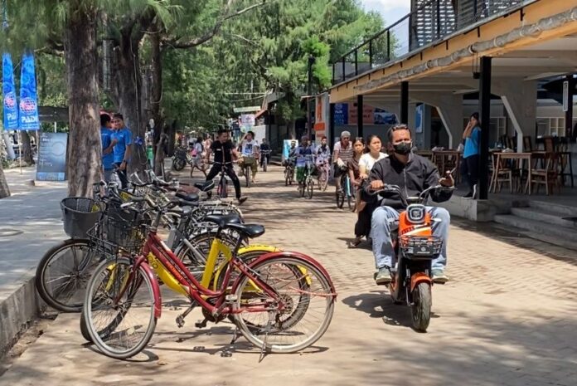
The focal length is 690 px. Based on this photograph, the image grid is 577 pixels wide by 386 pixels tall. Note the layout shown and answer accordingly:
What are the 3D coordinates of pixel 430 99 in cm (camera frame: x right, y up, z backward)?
(492, 324, -2384)

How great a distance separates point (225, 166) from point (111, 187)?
851 centimetres

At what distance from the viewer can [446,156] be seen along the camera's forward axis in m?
19.5

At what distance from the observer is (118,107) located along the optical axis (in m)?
17.9

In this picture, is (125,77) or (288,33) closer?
(125,77)

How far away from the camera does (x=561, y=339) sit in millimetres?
5625

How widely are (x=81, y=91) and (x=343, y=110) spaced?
2808cm

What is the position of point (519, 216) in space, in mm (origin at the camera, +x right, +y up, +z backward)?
(4342, -437, -12961)

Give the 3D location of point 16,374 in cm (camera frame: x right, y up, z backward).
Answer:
(-193, -128, -488)

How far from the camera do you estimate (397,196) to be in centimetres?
654

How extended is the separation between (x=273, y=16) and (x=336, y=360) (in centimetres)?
3023

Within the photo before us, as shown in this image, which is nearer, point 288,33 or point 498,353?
point 498,353

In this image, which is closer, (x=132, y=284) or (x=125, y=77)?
(x=132, y=284)

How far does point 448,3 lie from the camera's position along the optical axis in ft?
57.1

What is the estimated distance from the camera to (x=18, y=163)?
39594mm

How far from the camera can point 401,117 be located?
19.2 m

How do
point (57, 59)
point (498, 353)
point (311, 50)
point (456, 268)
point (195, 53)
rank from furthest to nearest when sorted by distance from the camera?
point (311, 50), point (195, 53), point (57, 59), point (456, 268), point (498, 353)

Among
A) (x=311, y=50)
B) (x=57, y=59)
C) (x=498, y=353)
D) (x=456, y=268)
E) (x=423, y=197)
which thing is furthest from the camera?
(x=311, y=50)

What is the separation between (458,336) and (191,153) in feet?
110

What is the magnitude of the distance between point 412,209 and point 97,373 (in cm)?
281

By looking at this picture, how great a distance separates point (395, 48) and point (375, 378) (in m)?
16.9

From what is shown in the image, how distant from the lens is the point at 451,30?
53.3ft

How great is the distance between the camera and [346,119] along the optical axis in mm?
37750
